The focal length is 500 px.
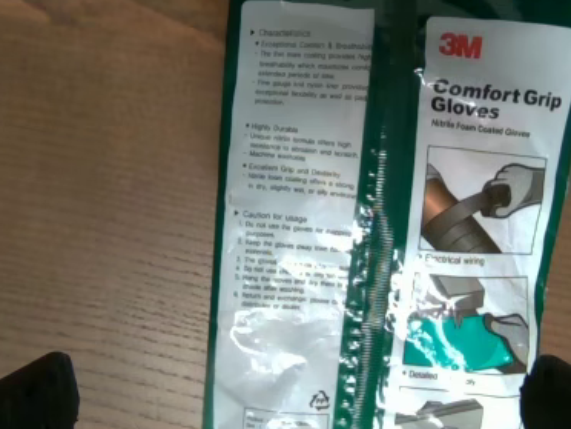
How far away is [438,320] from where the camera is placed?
0.191 meters

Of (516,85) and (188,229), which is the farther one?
(188,229)

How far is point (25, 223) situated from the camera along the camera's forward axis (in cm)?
20.8

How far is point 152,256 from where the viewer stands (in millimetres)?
209

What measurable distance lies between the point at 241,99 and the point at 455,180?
0.085 m

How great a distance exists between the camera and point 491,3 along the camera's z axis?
0.177m

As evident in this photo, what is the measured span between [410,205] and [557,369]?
10.5 centimetres

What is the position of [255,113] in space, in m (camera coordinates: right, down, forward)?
(-0.011, -0.038, 0.187)

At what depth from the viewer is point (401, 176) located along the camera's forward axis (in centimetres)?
18.3

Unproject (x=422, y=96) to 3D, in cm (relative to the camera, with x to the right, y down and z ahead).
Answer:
(5.0, -4.3, 17.9)

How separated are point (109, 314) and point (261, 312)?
6.7 centimetres

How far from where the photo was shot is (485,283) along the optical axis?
0.190 meters

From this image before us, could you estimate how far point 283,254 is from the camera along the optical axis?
0.632 feet

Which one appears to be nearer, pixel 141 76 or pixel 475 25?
pixel 475 25

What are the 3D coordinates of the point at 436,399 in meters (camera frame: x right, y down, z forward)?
(0.060, 0.073, 0.197)

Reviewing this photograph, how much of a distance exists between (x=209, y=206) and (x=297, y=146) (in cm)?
4.6

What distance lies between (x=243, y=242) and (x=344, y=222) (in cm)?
4.0

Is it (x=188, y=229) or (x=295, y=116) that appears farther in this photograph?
(x=188, y=229)

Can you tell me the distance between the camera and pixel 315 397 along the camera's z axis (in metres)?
0.199

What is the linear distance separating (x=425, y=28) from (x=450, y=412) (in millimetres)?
148

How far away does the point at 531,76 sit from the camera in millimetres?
179
